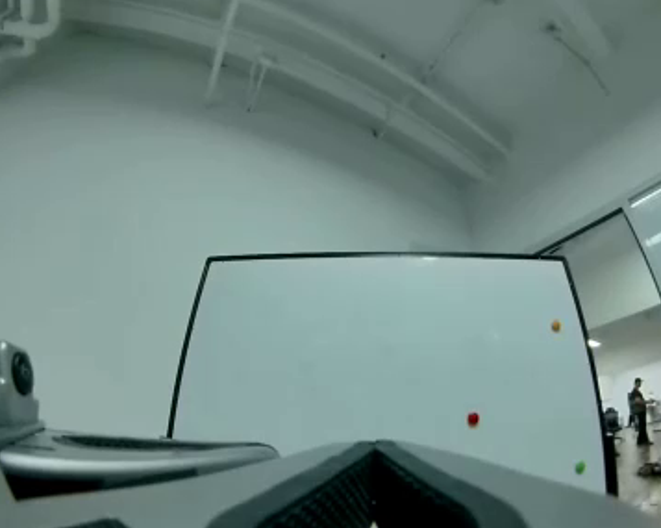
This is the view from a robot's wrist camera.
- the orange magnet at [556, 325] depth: 62.7 cm.
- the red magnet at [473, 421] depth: 54.4 cm.
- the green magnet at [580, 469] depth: 41.1 cm.
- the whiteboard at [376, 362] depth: 66.4 cm.
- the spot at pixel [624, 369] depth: 109.5 cm.
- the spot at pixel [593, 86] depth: 145.8 cm.
